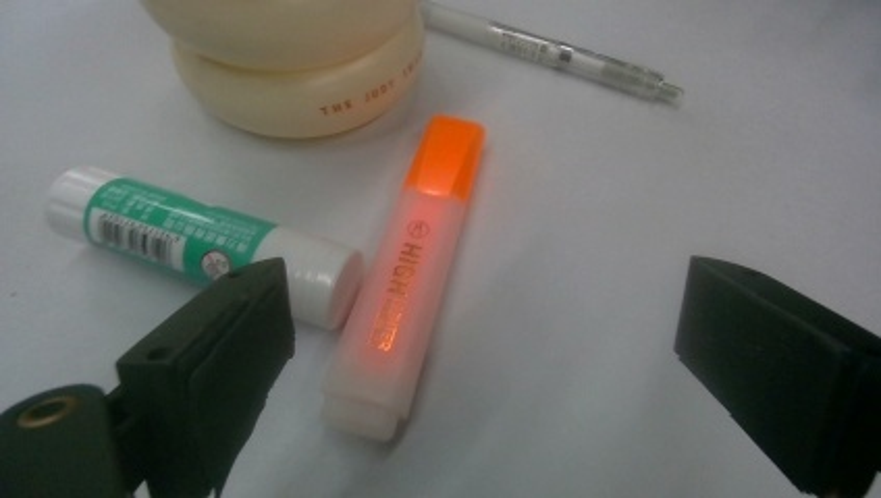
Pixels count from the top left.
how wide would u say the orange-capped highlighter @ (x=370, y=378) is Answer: The orange-capped highlighter @ (x=370, y=378): about 2.3 centimetres.
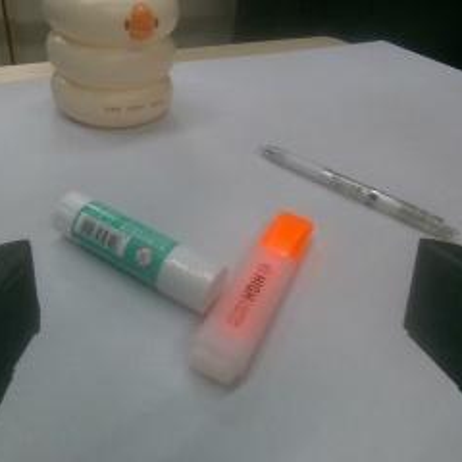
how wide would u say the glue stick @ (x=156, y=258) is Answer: The glue stick @ (x=156, y=258): about 2.3 centimetres.
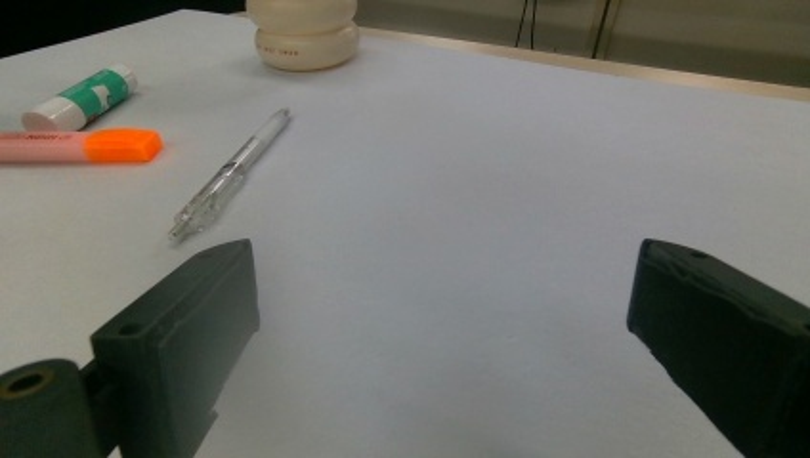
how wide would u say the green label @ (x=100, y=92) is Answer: The green label @ (x=100, y=92): about 2.7 centimetres.
